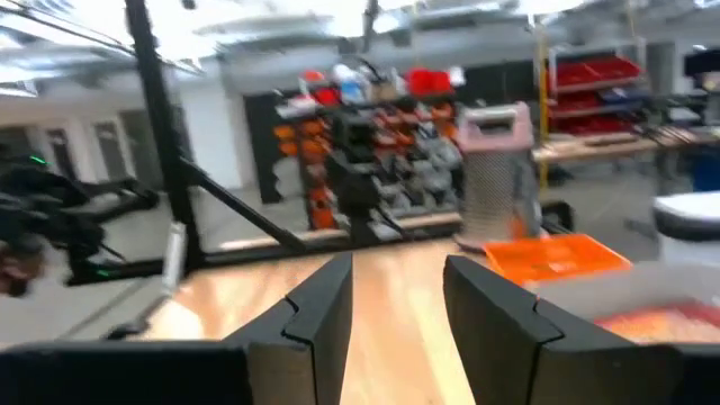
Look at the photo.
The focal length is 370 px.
Work out which of point (632, 237) and point (272, 326) is closer to the camera.
Point (272, 326).
Tell me the distance between point (272, 326) and point (190, 83).
About 5.49m.
between point (199, 65) and point (659, 111) which is further from camera
Point (199, 65).
More than 2.7m between the camera and point (190, 83)? Write 1 for yes and 0 for no.
1
Point (240, 168): more than 10m from the lens or not? Write 1 for yes and 0 for no.
0
Tell me the distance between point (199, 65) and point (659, 111).
About 4.97m.
the depth at point (368, 311)?
About 0.53m.
